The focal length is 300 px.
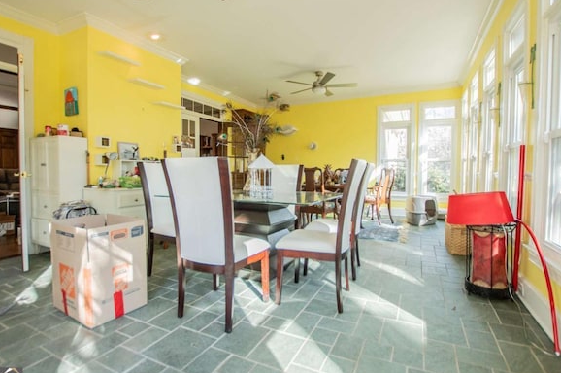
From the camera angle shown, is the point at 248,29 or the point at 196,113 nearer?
the point at 248,29

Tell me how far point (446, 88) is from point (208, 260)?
649 centimetres

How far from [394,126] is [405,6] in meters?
3.75

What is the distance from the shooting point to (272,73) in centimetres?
553

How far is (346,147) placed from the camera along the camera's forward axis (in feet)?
24.0

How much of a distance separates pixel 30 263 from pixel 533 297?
4.45 m

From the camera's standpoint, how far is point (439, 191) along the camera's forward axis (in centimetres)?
651

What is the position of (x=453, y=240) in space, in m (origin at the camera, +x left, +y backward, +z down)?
(-2.05, -3.58, 0.64)

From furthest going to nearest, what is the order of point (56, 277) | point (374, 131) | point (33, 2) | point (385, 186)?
point (374, 131) → point (385, 186) → point (33, 2) → point (56, 277)

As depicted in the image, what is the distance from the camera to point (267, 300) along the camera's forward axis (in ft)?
7.23

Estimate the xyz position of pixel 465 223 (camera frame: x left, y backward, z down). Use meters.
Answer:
(-1.23, -2.01, 0.25)

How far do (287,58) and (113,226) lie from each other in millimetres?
3952

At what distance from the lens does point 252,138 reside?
3.07 meters

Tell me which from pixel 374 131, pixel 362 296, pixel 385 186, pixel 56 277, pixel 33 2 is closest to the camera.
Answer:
pixel 56 277

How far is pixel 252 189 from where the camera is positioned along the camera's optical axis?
3008 millimetres

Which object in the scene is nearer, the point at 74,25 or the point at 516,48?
the point at 516,48

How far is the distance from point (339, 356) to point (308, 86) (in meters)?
5.81

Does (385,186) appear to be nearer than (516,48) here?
No

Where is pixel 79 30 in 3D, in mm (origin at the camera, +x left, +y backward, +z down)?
(2459, -3493, -1900)

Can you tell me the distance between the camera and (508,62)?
280 centimetres

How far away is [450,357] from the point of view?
159cm

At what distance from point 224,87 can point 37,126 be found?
3.73 metres

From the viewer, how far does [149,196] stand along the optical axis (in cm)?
272
